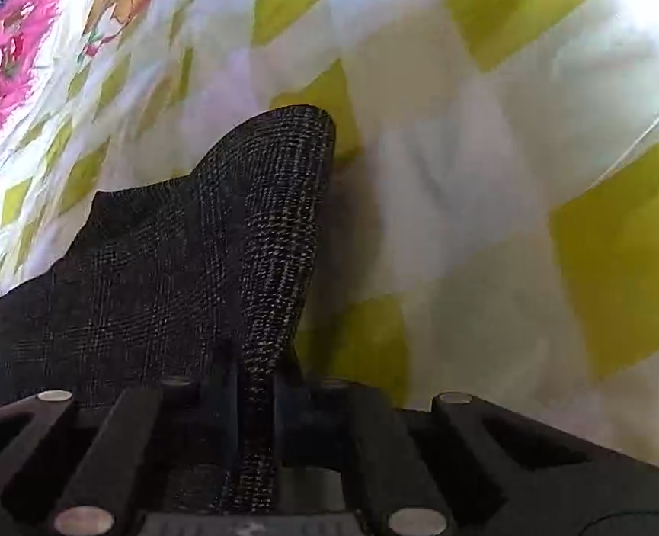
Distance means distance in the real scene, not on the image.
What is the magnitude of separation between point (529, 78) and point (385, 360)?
9.9 cm

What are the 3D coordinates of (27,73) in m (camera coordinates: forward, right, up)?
(0.904, -0.556, 0.358)

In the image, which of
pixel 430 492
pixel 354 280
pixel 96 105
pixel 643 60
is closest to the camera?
pixel 430 492

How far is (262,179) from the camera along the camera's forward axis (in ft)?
0.572

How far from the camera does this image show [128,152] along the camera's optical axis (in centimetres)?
35.7

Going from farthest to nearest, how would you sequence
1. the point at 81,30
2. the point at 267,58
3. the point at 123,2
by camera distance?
the point at 81,30
the point at 123,2
the point at 267,58

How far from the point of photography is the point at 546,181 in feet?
0.503

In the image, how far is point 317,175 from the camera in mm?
173

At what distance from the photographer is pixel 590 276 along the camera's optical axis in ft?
0.440

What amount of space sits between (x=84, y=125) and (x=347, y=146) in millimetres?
373

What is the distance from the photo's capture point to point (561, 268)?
141 mm

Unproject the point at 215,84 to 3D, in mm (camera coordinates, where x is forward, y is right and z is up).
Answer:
(307, -64, 104)

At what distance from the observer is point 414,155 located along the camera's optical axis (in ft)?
0.630

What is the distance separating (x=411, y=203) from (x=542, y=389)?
0.257ft

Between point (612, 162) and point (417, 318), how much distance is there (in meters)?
0.073

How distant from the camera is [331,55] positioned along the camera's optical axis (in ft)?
0.801

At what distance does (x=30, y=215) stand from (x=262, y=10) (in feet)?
1.115

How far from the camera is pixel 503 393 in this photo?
0.141 meters

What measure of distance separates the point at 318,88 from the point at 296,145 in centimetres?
7.8

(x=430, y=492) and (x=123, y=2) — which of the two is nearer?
(x=430, y=492)

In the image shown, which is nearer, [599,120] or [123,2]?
[599,120]

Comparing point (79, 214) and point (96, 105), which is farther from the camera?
point (96, 105)

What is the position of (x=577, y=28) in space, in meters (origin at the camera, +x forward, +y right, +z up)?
(0.156, 0.080, 0.072)
